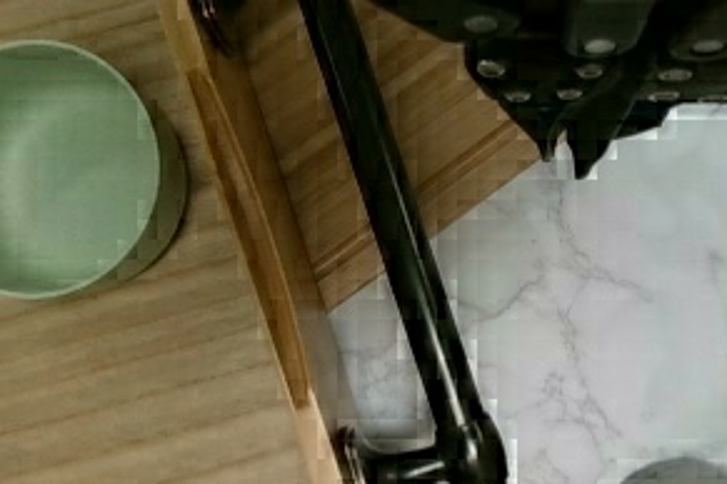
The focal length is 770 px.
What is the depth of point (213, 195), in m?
0.384
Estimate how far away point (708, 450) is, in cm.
40.8
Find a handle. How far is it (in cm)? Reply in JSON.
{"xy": [403, 263], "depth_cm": 32.2}
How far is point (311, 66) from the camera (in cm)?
39.8
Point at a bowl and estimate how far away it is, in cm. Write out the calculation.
Pixel: (33, 170)
Edges: (12, 42), (77, 291)
Size in the image = √((77 - 12)² + (291 - 42)²) = 257 px
Physical size ≈ 11.6 cm
Depth = focal length · physical size / size in the image = 770 · 11.6 / 257 = 34.8 cm
